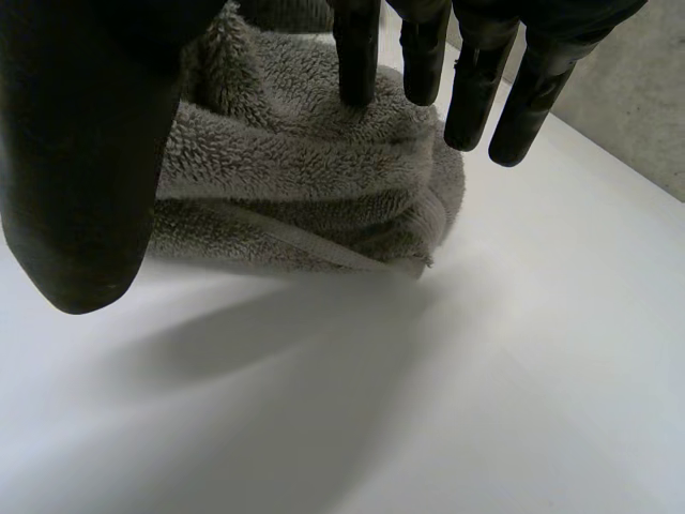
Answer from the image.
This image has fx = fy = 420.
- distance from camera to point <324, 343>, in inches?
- 6.6 in
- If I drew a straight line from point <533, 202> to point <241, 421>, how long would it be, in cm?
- 30.3 cm
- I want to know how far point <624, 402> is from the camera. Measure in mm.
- 210 mm
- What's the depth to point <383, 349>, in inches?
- 7.0 in
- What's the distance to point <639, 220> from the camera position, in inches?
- 17.2 in
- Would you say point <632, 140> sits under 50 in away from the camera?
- yes
